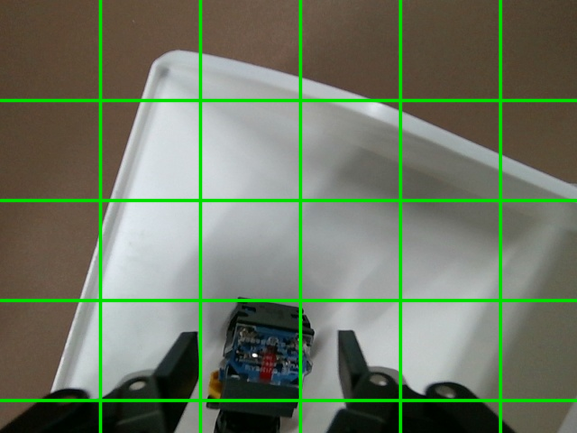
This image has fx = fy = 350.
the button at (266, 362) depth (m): 0.144
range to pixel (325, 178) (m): 0.163
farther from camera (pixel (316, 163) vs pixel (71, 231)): pixel (71, 231)
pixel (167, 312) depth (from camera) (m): 0.163
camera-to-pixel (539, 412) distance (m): 0.156
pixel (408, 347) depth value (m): 0.181
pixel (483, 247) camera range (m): 0.179
